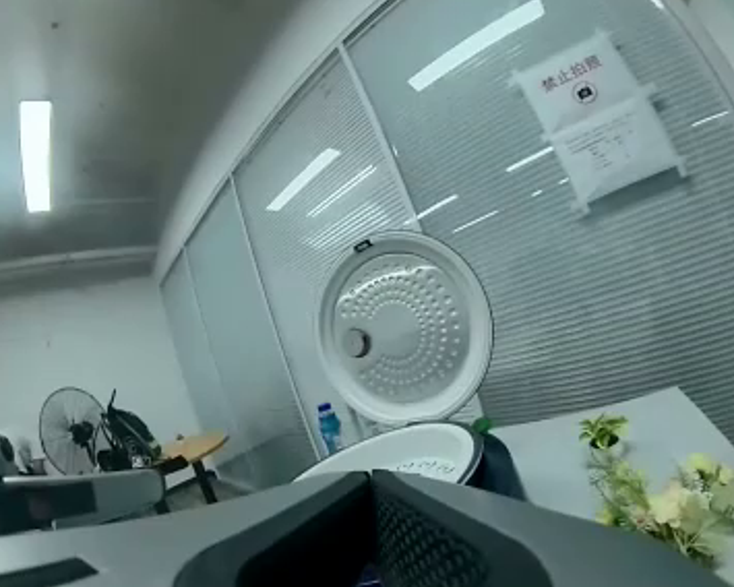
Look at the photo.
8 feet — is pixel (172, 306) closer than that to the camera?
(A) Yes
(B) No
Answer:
B
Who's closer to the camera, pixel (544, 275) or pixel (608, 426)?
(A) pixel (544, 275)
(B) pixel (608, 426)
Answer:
B
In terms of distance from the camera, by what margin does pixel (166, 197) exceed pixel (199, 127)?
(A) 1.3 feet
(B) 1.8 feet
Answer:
B
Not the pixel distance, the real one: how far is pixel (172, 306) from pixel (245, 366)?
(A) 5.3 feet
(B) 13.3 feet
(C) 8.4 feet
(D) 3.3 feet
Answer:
A
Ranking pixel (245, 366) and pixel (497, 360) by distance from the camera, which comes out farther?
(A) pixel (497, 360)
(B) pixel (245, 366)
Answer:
B
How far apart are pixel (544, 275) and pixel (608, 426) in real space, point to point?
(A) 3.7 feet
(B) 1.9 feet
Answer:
B
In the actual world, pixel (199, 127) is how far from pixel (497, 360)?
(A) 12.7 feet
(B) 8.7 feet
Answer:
B
